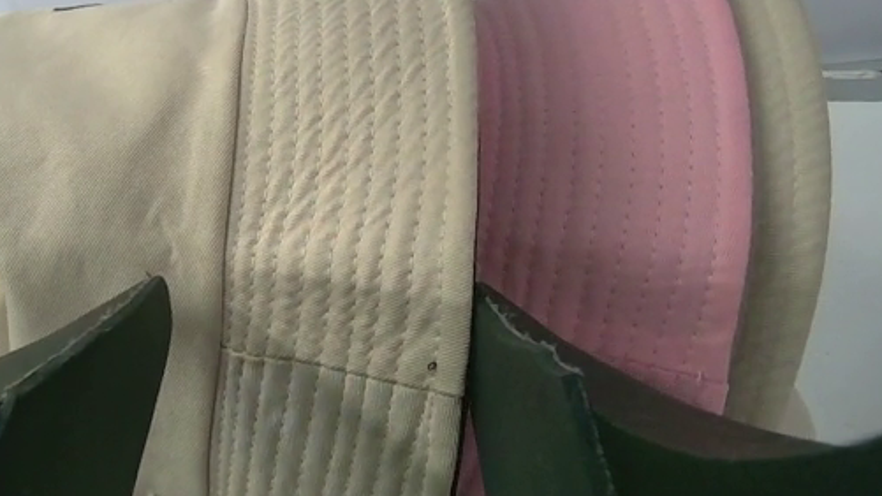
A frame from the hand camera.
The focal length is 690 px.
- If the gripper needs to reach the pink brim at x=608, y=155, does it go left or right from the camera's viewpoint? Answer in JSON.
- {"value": "right"}
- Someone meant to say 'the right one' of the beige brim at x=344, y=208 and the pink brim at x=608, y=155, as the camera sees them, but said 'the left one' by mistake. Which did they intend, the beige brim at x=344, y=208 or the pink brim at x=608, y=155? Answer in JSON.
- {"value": "the pink brim"}
